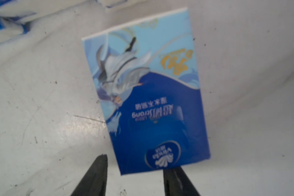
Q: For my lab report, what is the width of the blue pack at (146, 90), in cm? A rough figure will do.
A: 5 cm
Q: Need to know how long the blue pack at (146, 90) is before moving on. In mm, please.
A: 70 mm
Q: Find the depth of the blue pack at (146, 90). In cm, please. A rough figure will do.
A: 7 cm
